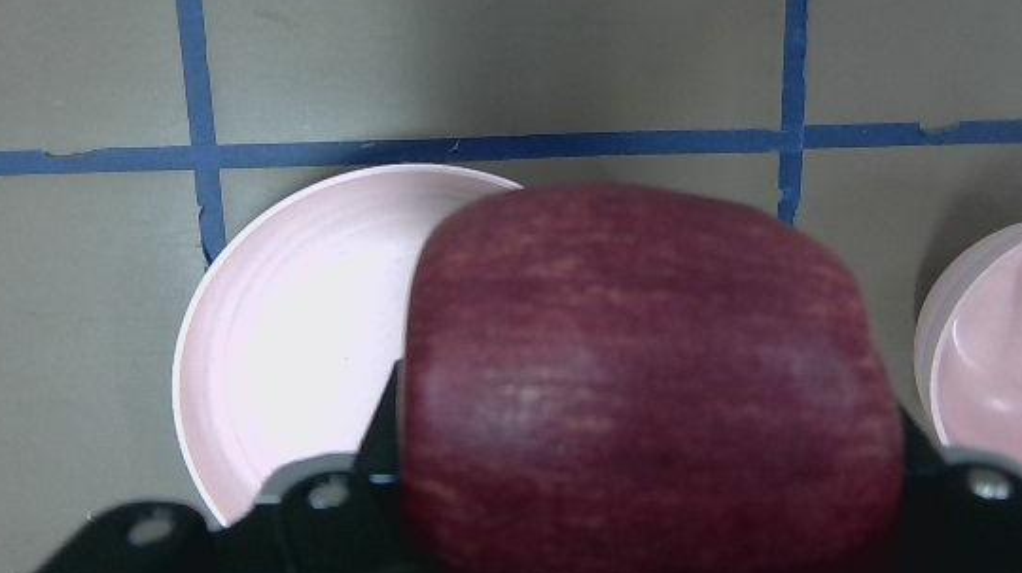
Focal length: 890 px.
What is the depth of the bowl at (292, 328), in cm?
37.1
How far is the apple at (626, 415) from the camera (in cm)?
12.2
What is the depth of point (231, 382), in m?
0.369
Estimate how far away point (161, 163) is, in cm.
36.1
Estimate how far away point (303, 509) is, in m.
0.104
